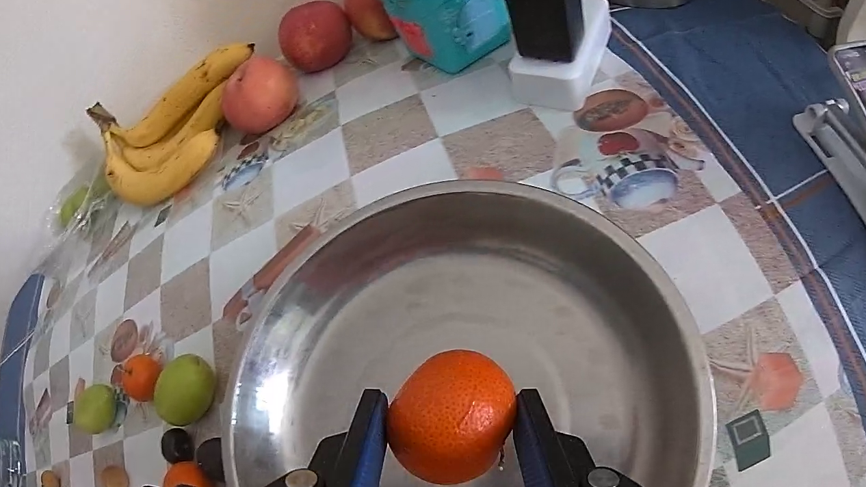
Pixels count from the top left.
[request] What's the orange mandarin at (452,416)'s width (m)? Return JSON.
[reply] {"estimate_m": 0.033}
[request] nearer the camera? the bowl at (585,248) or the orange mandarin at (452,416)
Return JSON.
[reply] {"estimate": "orange mandarin"}
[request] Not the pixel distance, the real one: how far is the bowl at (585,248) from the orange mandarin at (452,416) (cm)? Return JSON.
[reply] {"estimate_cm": 11.7}
